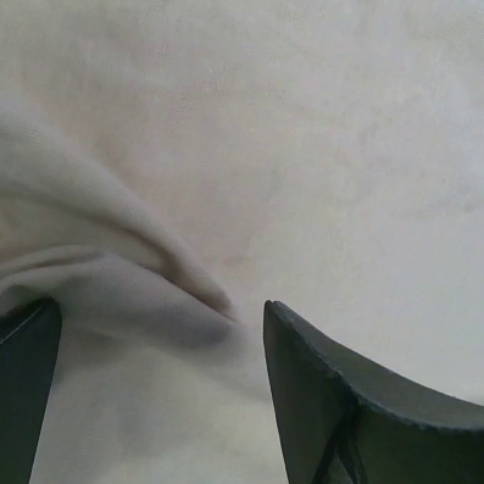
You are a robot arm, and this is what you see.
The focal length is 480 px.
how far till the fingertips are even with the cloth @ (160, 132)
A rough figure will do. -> 5 cm
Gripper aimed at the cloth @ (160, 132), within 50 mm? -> yes
